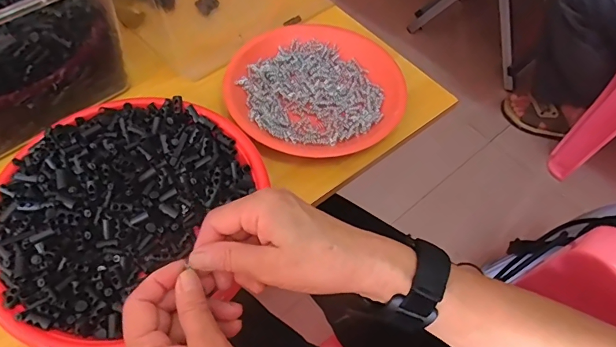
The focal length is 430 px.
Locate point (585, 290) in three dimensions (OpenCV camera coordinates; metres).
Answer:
(0.276, 0.116, 0.425)

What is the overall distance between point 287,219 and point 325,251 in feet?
0.105

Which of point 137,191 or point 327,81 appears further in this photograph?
point 327,81

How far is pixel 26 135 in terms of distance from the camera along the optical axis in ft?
1.399

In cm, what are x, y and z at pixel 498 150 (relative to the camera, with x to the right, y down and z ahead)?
(50.4, -6.0, 112.6)

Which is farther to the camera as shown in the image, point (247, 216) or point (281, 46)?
point (281, 46)

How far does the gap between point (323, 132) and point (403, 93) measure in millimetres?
99

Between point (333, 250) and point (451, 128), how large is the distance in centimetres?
95.4

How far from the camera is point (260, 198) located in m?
0.289

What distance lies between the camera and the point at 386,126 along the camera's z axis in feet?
1.471

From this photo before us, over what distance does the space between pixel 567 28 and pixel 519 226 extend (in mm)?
464

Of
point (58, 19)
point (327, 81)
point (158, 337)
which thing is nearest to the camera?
point (158, 337)

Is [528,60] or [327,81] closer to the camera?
[327,81]

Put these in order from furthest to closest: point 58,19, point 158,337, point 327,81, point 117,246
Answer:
point 327,81
point 58,19
point 117,246
point 158,337

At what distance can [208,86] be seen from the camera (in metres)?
0.490

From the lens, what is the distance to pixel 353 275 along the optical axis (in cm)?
27.4

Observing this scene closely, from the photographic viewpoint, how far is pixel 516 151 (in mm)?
1123

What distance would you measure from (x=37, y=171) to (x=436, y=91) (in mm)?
420

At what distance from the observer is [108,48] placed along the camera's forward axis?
0.431 meters

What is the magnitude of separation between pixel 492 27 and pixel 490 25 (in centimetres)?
1.4

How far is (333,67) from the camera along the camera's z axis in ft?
1.664

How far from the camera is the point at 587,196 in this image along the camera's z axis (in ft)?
3.429

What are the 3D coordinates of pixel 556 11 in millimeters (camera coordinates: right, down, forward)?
(490, -319, 841)
